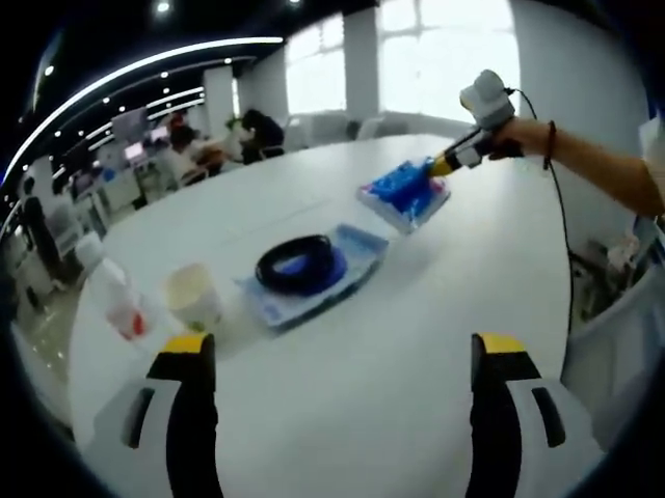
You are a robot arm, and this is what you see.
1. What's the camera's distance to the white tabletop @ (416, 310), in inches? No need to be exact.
The depth is 10 inches.
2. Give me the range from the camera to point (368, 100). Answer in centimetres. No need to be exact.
That's 244 centimetres.
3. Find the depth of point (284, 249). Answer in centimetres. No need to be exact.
Close to 33 centimetres.
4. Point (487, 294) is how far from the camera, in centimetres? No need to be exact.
26 centimetres or so.
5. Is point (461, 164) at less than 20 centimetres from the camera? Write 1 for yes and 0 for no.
0
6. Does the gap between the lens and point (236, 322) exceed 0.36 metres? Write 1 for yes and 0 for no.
0
